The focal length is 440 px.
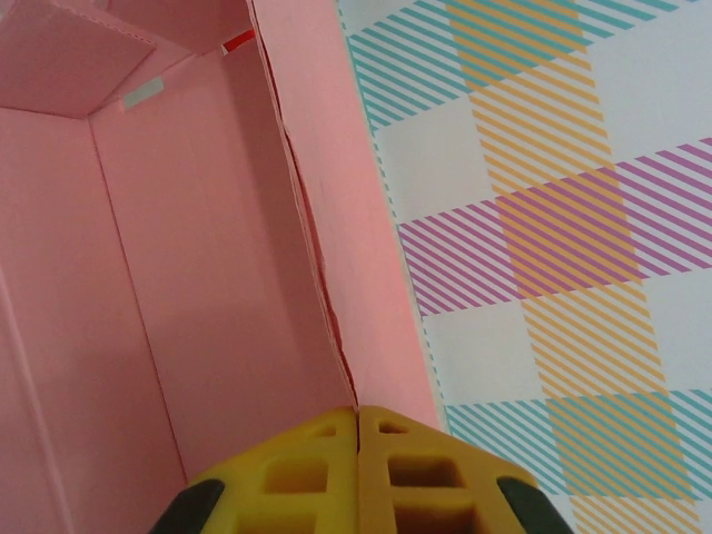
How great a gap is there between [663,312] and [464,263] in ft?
0.48

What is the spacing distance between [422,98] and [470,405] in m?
0.28

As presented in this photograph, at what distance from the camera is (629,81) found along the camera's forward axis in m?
0.30

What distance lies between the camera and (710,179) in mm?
287

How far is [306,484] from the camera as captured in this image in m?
0.07

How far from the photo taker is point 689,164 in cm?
29.1

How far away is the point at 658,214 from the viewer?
30.4cm

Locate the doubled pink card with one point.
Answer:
[224,279]

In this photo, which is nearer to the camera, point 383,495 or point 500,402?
point 383,495

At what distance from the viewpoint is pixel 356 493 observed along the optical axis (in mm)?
60

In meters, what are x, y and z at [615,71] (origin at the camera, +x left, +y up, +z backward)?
(-0.185, 0.137, -0.301)

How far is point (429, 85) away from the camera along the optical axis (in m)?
0.36

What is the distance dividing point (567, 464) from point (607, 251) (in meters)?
0.18

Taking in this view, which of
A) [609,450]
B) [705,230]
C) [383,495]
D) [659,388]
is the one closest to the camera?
[383,495]

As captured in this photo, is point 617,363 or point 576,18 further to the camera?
point 617,363

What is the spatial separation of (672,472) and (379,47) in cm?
41.2

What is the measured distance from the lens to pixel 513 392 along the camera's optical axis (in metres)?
0.38

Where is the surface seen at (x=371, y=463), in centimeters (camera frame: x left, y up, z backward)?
(-0.3, -3.0, -6.7)
